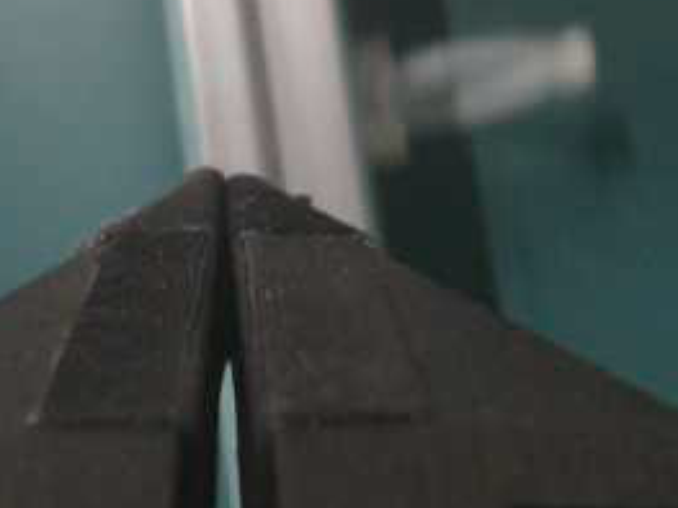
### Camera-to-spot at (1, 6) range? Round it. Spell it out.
thirty-seven centimetres

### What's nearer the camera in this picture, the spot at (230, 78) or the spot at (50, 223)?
the spot at (230, 78)

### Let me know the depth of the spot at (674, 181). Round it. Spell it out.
thirty-six centimetres

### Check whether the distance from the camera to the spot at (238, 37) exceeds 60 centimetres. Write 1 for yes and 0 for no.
0

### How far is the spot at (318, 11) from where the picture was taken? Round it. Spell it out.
thirty-two centimetres

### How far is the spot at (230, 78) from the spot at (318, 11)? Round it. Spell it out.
two centimetres

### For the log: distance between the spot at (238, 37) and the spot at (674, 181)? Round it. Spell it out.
ten centimetres

